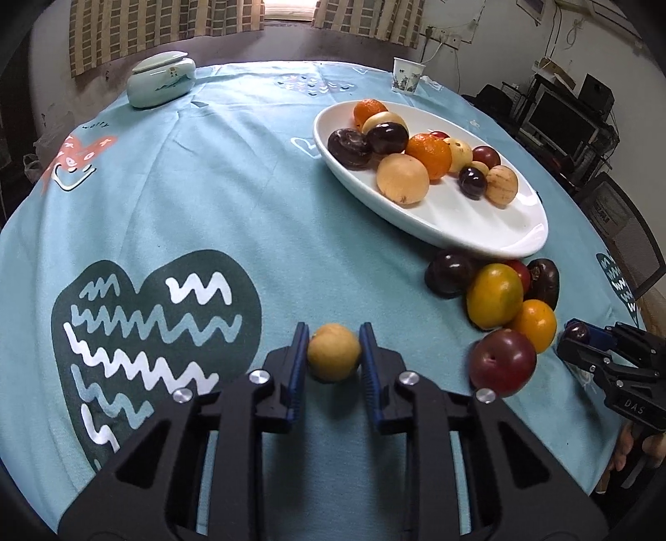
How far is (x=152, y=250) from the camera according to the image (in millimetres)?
139

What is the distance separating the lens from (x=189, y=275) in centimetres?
13.4

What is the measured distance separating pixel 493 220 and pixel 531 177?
0.237 meters

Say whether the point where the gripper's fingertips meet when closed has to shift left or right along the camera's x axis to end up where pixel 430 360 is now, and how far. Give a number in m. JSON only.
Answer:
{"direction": "right", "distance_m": 0.054}

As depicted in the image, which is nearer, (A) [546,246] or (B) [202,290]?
(B) [202,290]

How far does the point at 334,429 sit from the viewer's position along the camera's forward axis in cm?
9.9

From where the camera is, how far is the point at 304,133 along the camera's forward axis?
0.830ft

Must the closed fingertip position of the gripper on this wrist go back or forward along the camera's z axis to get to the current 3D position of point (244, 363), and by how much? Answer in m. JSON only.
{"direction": "back", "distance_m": 0.019}

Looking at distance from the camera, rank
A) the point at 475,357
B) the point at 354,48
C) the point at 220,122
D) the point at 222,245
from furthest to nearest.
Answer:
the point at 354,48, the point at 220,122, the point at 222,245, the point at 475,357

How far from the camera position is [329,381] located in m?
0.109

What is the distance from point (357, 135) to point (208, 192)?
13.6 centimetres

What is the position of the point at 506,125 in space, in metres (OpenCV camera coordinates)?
(0.829, -0.663, 0.874)

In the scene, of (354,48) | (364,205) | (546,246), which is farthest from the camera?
(354,48)

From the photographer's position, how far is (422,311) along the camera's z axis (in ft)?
0.477

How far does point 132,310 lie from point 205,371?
6.0 centimetres

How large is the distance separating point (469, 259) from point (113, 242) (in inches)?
9.69

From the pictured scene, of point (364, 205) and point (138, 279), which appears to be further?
point (364, 205)

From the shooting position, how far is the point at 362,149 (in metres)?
0.199

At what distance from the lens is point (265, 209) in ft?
0.577

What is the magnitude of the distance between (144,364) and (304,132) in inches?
10.30

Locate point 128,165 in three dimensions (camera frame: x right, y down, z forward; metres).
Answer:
(-0.213, -0.104, 0.188)

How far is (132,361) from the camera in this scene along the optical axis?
0.097 m

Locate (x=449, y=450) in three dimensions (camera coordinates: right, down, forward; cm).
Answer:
(2.8, 4.5, 4.5)

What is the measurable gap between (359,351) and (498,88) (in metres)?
1.725

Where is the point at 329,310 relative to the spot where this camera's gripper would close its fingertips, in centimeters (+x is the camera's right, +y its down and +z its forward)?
(-0.2, -1.0, 0.7)

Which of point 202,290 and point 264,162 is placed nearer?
point 202,290

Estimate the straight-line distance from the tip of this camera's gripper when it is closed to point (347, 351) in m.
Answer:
0.027
